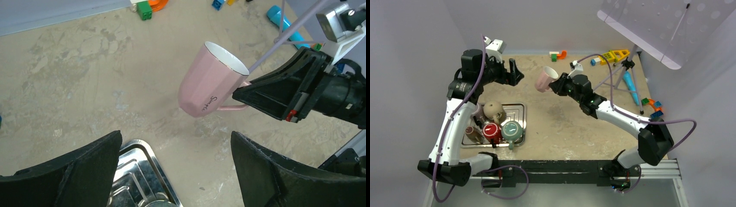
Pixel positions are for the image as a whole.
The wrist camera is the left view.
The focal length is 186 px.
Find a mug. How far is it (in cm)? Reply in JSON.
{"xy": [210, 82], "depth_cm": 26.8}
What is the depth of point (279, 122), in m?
0.570
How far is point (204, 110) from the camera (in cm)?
30.2
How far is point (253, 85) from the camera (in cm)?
27.6
